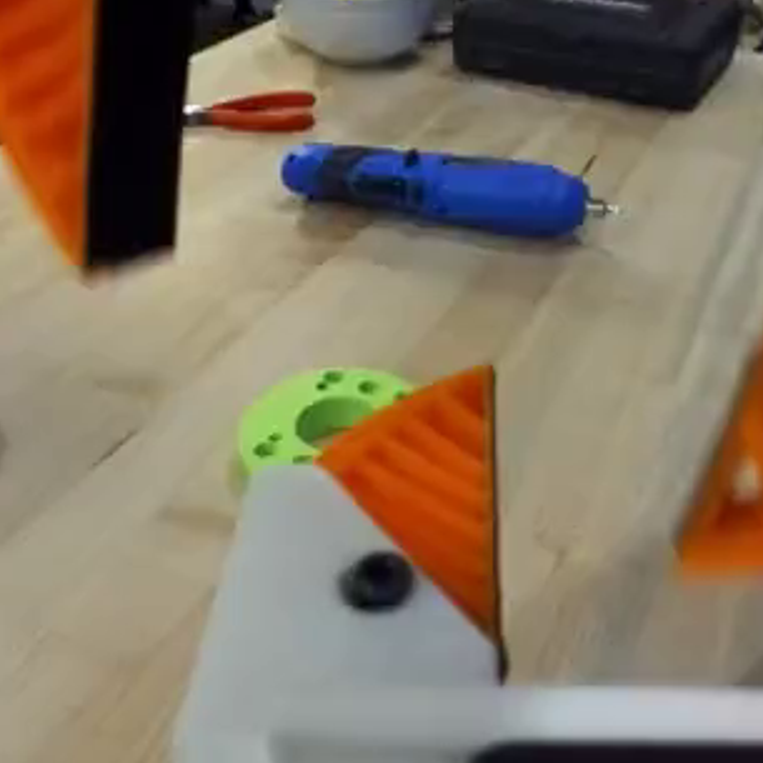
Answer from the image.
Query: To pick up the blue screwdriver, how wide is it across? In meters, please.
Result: 0.046 metres.
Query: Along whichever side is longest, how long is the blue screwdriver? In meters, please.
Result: 0.209 metres.
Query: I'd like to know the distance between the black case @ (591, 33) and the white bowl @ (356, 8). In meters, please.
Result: 0.203 metres.
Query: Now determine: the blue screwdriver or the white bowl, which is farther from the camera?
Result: The white bowl.
